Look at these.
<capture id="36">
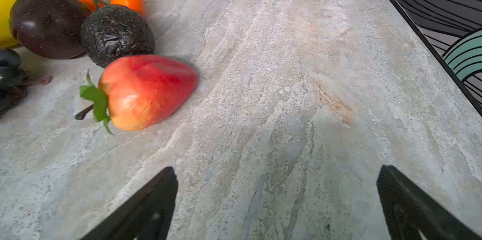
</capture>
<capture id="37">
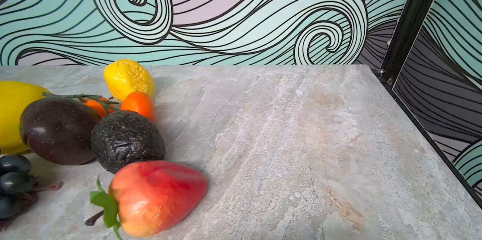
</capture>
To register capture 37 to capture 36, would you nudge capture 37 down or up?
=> up
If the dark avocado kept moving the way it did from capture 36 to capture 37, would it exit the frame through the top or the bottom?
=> the bottom
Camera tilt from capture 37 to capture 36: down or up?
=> down
